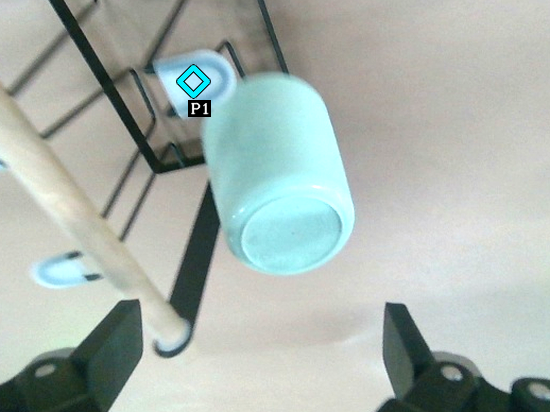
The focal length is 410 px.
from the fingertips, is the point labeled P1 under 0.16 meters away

yes

